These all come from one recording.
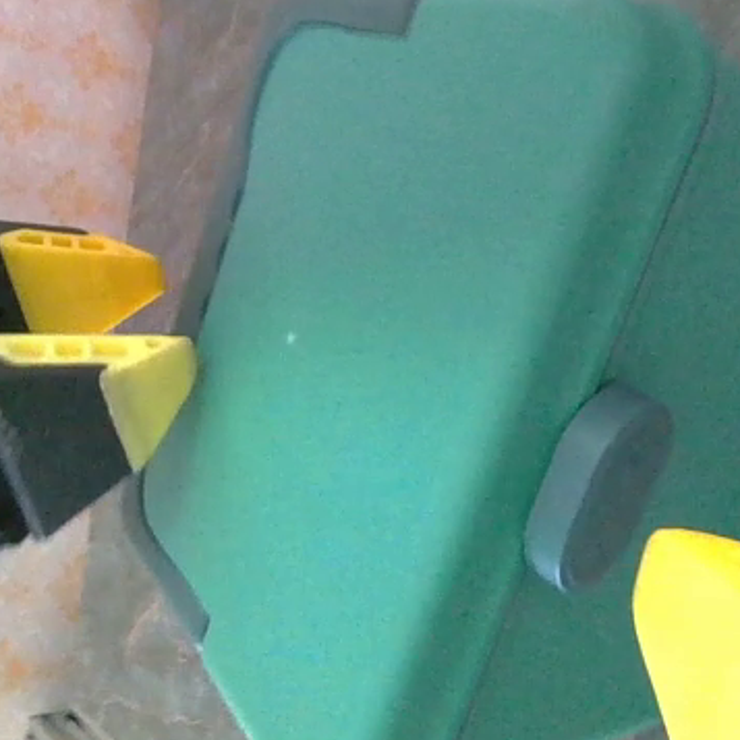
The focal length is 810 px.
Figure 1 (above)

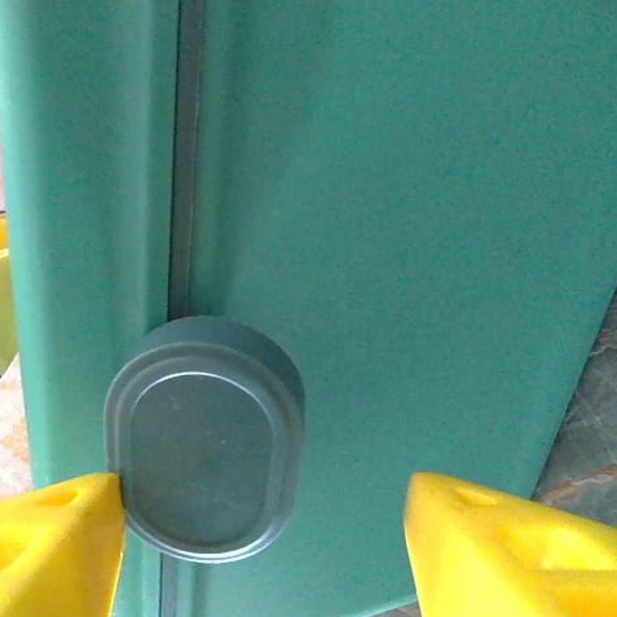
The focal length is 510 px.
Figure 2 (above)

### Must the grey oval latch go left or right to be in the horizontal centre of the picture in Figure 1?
left

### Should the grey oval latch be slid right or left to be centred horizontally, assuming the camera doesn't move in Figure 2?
right

